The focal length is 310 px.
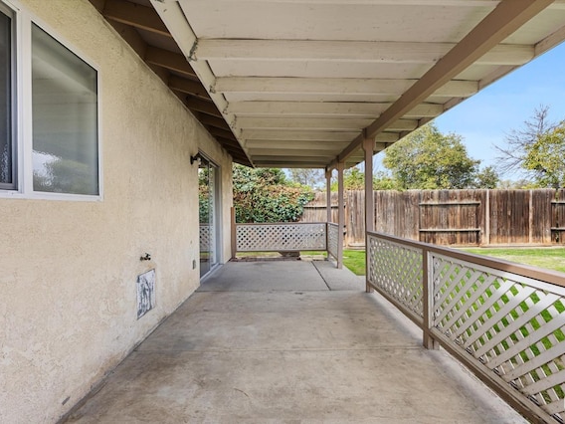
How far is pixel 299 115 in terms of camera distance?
4.38m

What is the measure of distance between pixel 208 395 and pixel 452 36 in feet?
11.0

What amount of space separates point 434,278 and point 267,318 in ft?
6.40

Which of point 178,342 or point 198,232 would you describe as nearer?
point 178,342

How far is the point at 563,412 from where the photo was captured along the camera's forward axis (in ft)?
5.36

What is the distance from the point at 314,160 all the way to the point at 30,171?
715 centimetres

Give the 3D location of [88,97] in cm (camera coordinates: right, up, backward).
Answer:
(-145, 85, -232)

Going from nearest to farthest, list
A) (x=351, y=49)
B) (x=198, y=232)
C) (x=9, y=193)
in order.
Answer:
(x=9, y=193), (x=351, y=49), (x=198, y=232)

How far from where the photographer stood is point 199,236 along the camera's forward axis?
216 inches

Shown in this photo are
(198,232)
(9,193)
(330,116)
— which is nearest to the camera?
(9,193)

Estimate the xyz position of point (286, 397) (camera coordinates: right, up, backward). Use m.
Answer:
(0.03, -1.30, -2.18)

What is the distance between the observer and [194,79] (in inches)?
150

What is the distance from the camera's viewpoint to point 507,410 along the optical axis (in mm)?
2004

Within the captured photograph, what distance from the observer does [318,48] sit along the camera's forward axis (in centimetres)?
266

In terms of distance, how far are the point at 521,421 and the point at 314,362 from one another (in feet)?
4.65

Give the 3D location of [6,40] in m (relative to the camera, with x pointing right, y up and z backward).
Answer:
(-1.43, 0.89, -1.62)

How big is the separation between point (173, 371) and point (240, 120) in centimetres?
353

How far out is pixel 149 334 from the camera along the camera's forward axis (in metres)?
3.27

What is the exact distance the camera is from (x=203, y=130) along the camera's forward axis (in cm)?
573

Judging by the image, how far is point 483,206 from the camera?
1023 centimetres

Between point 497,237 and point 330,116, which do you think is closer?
point 330,116

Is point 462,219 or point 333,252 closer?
point 333,252

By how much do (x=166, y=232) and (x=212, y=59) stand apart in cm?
210
